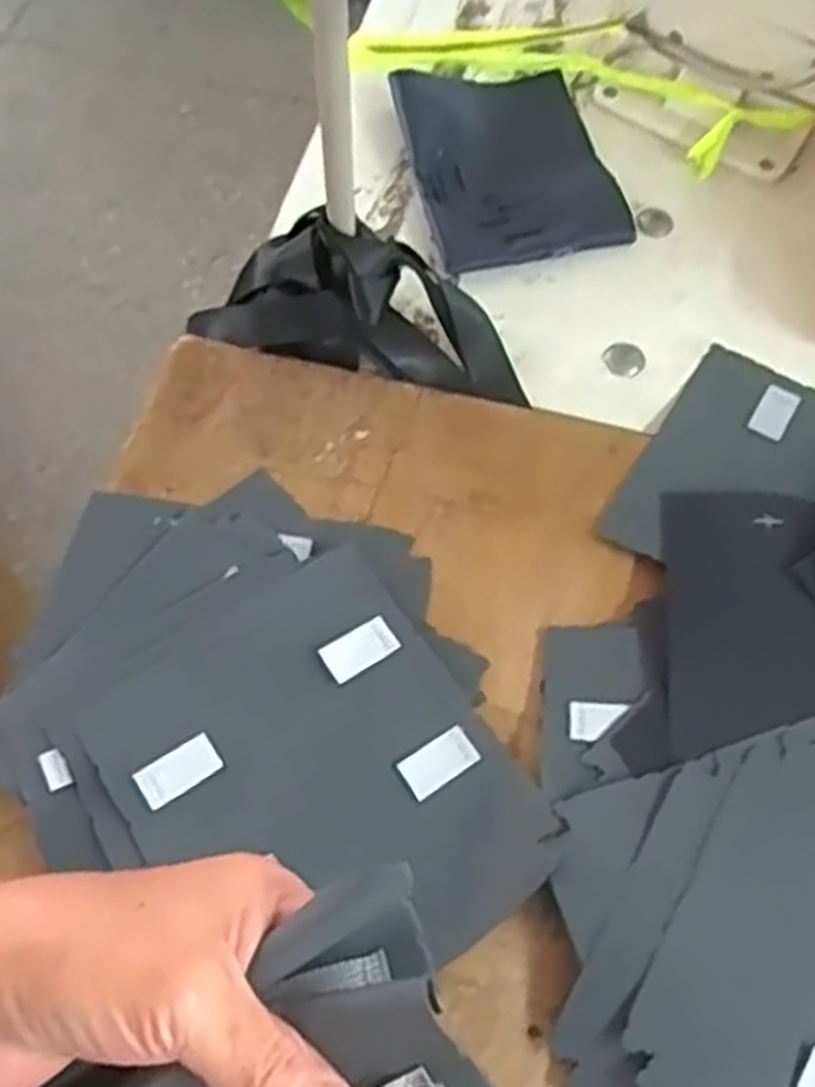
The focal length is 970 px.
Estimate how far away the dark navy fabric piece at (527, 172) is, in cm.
63.2
